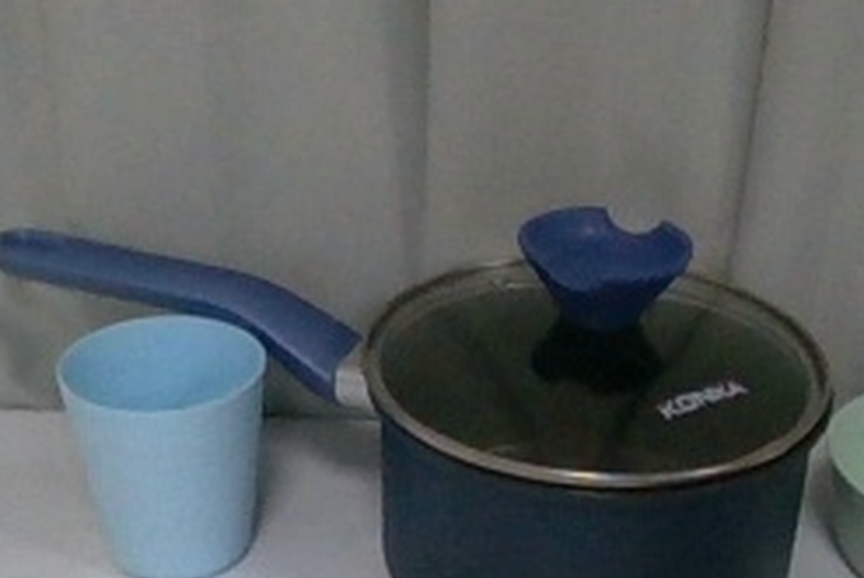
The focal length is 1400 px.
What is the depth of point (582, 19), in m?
0.528
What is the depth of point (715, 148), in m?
0.557
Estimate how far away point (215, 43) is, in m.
0.530
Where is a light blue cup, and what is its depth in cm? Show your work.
Pixel: (162, 509)
Edge pixels: (82, 448), (257, 448)
Size in pixels = 257 − 82 = 175 px
True size ≈ 6.4 cm
Distance = focal length × true size / size in pixels = 1400 × 6.4 / 175 = 51.2 cm
